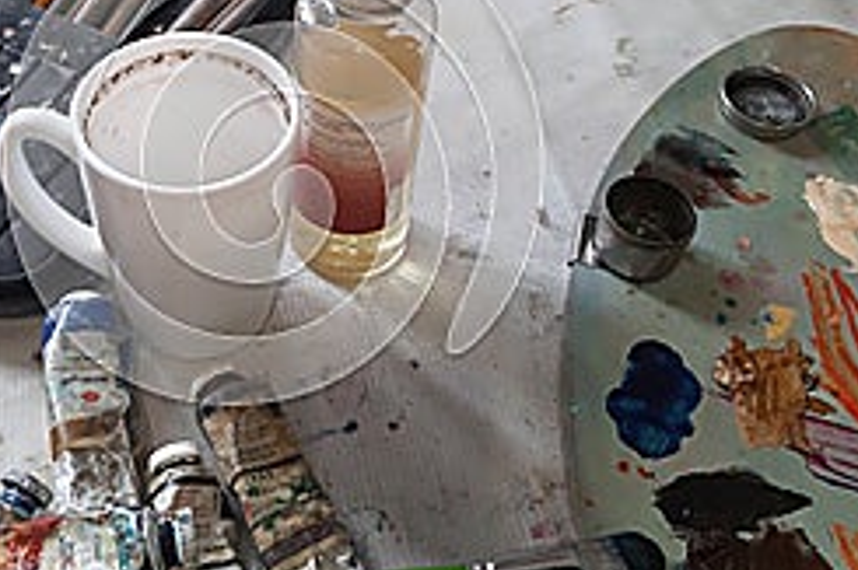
In three-dimensional space, how far apart are the white coffee mug seen at (173, 183) and the small jar with white cap seen at (362, 99)?
A. 4.1 centimeters
B. 7.8 centimeters
C. 2.1 centimeters
Answer: B
Please determine how far apart the spot at (604, 36) and the spot at (1, 428) are.
A. 31.6 centimeters
B. 44.8 centimeters
Answer: A
Find the distance between the small jar with white cap seen at (362, 99) and the camera.
A. 80.2 centimeters
B. 168.2 centimeters
Answer: A
I'm trying to tell which is farther from the camera, the spot at (604, 36) or the white coffee mug.
A. the spot at (604, 36)
B. the white coffee mug
Answer: A
Tell me the distance between the camera and the spot at (117, 400).
A. 40.8 centimeters
B. 145.7 centimeters
C. 77.1 centimeters
Answer: C
What's the camera depth reading for the spot at (211, 291)?
A. 77.7 centimeters
B. 24.4 centimeters
C. 43.6 centimeters
Answer: A
